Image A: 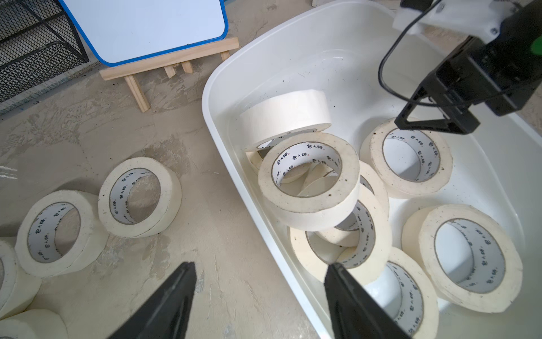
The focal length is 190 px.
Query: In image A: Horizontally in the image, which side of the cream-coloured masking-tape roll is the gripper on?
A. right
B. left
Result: A. right
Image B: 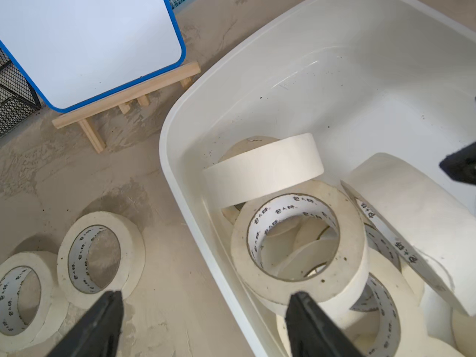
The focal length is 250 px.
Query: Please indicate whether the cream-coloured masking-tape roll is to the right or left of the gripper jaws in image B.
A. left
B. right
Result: A. left
